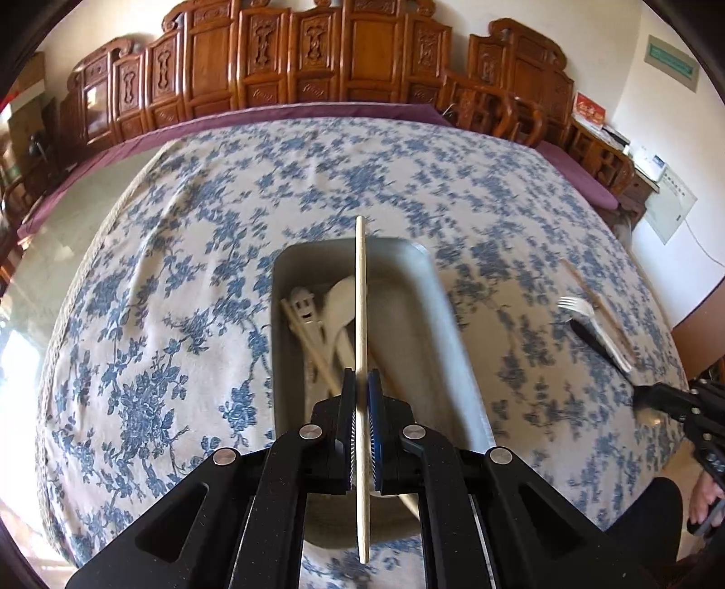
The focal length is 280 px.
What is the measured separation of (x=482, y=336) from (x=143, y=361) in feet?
1.032

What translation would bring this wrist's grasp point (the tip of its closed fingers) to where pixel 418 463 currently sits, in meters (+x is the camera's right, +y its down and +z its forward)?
(0.016, 0.010, -0.060)

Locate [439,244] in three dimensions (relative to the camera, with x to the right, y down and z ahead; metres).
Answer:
(0.088, -0.073, 0.304)

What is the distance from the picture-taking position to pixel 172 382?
189 millimetres

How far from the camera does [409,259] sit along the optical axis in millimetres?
232

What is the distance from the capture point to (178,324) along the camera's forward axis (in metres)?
0.218

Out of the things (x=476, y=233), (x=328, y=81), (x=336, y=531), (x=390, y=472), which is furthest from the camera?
(x=328, y=81)

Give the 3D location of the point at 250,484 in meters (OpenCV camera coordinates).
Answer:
(-0.034, 0.053, 0.067)

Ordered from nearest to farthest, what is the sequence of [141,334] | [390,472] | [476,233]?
[390,472]
[141,334]
[476,233]

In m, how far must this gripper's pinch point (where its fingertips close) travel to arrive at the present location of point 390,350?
0.098

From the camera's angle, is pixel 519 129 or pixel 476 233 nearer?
pixel 476 233

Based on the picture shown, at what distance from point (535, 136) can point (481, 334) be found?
82.0cm

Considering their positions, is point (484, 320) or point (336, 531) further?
point (484, 320)

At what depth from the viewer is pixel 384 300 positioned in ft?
0.825

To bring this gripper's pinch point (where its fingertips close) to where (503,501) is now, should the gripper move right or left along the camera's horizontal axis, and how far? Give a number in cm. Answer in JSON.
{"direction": "right", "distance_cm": 3.4}

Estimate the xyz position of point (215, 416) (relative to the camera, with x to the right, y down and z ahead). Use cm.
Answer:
(-11.2, 8.3, 18.0)

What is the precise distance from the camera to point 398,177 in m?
0.379

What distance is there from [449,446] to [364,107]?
1158mm

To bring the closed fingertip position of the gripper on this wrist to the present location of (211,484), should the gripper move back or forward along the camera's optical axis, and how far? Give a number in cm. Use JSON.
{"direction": "back", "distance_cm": 7.6}

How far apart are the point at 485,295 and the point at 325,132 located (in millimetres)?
432

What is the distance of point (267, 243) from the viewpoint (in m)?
0.282

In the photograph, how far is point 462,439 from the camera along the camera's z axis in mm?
173

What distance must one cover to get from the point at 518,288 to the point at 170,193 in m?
0.505

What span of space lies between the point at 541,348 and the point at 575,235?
0.284 metres

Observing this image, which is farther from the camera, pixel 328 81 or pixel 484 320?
pixel 328 81

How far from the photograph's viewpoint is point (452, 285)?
0.892ft

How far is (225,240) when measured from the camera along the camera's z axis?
0.919 ft
